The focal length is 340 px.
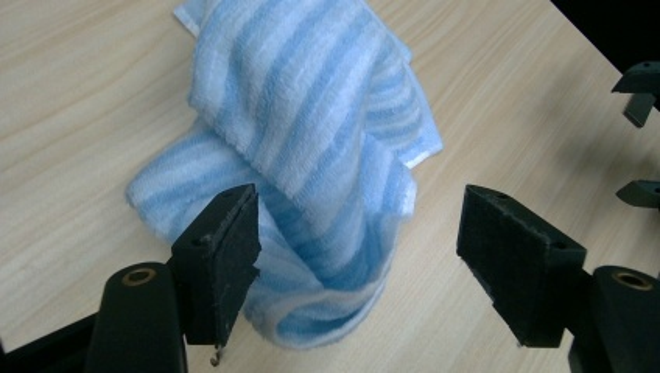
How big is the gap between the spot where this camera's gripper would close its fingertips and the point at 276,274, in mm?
41

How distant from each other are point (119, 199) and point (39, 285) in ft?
0.169

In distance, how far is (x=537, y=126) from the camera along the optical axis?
0.277m

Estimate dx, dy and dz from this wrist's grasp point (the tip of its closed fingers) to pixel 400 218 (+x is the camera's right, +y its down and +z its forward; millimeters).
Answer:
(25, 8, 55)

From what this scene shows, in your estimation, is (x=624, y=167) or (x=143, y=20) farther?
(x=624, y=167)

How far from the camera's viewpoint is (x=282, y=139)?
0.145 m

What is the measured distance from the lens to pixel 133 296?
0.060 m

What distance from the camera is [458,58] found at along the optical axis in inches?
10.79

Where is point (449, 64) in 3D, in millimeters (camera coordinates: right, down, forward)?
(95, -98, 269)

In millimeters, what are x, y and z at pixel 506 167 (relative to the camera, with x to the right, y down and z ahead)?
(135, -15, 257)

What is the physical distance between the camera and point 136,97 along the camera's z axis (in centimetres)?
19.6

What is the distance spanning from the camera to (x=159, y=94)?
0.200 meters

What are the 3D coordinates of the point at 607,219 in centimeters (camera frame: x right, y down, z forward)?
(22.4, 2.7, 27.0)

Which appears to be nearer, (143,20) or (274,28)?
(274,28)

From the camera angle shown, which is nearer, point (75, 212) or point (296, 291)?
point (296, 291)

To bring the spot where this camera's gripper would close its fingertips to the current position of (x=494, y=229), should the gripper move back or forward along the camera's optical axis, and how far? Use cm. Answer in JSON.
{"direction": "back", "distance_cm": 2.8}

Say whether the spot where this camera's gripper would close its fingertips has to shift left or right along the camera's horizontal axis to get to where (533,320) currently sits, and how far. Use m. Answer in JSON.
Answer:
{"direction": "right", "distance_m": 0.034}

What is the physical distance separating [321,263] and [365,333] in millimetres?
73

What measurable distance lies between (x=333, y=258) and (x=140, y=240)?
0.105m

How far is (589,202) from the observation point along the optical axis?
0.885 feet

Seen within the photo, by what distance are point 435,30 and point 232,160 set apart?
208 millimetres

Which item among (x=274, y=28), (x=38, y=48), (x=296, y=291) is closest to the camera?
(x=296, y=291)

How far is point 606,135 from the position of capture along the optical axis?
0.971ft

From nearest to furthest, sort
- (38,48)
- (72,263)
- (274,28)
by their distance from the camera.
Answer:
1. (274,28)
2. (72,263)
3. (38,48)

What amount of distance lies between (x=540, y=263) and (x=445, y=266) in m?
0.159

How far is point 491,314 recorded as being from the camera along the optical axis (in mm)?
220

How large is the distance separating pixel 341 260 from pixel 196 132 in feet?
0.312
